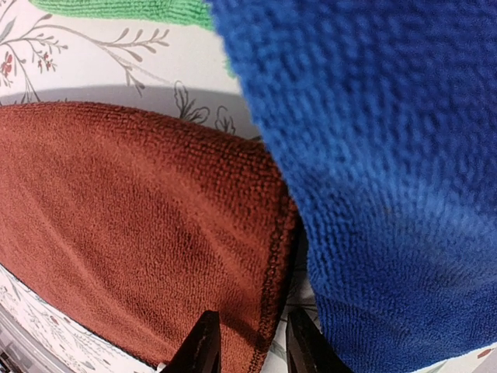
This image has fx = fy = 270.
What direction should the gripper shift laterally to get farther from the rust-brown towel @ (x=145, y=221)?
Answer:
right
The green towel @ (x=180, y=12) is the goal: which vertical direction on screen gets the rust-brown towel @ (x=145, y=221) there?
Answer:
up
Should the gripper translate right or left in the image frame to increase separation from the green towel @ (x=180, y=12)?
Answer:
right
